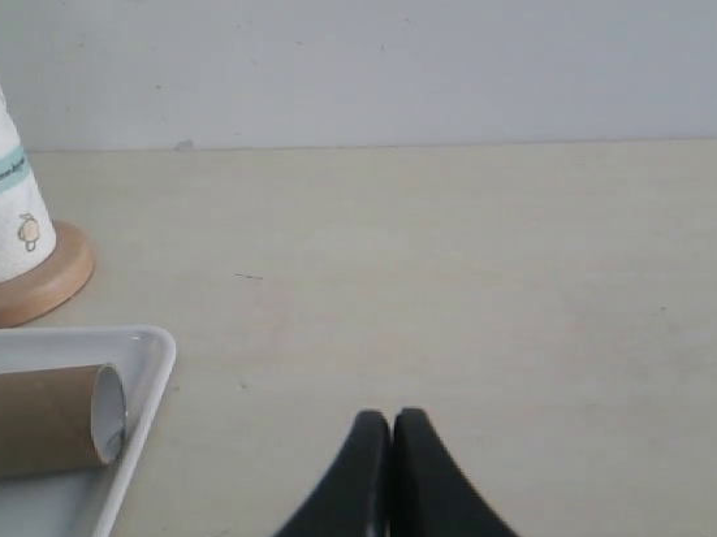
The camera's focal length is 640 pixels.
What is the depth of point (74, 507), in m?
0.319
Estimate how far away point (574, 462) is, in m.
0.334
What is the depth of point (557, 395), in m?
0.373
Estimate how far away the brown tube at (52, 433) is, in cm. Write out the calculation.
Physical span ≈ 4.9 cm
Opposite edges: (47, 371), (56, 470)
Span in the image = √((56 - 47)² + (470 - 371)²) = 99 px
Depth = focal length × physical span / span in the image = 640 × 4.9 / 99 = 31.7 cm
